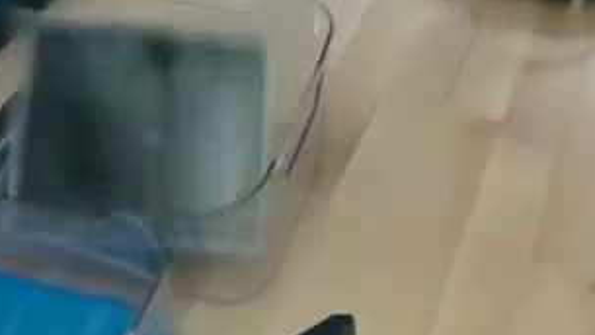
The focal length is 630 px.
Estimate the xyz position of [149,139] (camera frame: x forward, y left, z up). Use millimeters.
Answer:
(394, 83, 15)

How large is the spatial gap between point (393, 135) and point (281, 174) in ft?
0.29

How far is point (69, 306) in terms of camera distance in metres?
0.35

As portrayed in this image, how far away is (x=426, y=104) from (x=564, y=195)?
0.427ft

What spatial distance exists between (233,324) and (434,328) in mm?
120

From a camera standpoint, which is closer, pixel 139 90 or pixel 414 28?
pixel 139 90

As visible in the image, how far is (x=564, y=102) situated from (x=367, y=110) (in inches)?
6.26

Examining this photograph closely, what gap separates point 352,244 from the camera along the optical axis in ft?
1.35

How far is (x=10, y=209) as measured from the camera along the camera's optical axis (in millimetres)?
354

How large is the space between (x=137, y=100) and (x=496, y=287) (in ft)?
0.80

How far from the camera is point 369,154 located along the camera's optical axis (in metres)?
0.46

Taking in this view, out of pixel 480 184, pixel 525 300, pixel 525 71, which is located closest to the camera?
pixel 525 300

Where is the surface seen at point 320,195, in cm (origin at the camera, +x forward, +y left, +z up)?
(44.1, -1.7, -2.0)

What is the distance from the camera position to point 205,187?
1.270 feet

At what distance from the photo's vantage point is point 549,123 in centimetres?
47.1

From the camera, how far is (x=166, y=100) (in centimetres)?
39.3

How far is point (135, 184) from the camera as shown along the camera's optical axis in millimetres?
393

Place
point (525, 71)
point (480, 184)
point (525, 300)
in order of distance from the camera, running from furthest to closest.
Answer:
point (525, 71) > point (480, 184) > point (525, 300)

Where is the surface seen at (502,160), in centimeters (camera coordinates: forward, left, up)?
(44.9, -15.0, 0.6)

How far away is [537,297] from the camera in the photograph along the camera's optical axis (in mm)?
375

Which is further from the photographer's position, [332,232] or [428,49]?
[428,49]

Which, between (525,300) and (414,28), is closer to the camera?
(525,300)
